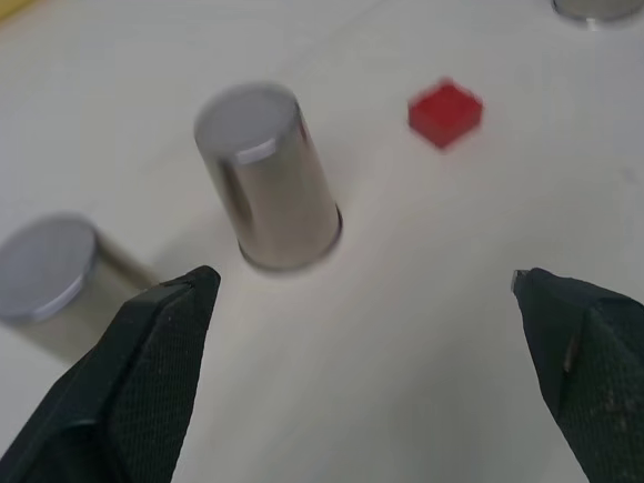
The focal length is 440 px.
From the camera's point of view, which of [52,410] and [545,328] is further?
[545,328]

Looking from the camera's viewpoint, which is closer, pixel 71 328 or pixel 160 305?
pixel 160 305

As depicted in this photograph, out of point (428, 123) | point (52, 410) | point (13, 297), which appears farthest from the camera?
point (428, 123)

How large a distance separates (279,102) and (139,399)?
152 mm

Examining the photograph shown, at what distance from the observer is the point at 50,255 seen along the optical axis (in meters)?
0.165

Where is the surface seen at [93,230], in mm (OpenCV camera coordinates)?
(-88, -4, 169)

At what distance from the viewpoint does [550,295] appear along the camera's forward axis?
82 mm

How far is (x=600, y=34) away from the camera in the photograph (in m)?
0.281

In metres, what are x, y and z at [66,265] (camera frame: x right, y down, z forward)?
(-0.094, 0.009, 0.160)

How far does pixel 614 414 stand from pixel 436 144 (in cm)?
20.5

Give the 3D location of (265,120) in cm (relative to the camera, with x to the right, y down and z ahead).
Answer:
(-2.4, -5.1, 18.6)

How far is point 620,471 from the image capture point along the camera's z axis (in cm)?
6.4

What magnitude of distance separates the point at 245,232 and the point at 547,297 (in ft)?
0.515

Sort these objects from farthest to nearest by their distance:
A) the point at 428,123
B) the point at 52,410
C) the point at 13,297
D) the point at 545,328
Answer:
the point at 428,123, the point at 13,297, the point at 545,328, the point at 52,410

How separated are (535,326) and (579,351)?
15mm

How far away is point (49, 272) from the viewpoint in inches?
6.29

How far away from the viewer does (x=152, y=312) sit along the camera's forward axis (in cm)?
7.3

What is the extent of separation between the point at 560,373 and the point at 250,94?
16.8cm

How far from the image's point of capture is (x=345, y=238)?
0.236 m

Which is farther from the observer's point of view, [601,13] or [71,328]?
[601,13]

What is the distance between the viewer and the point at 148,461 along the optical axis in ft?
0.214

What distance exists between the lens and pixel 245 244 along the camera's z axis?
0.227 meters
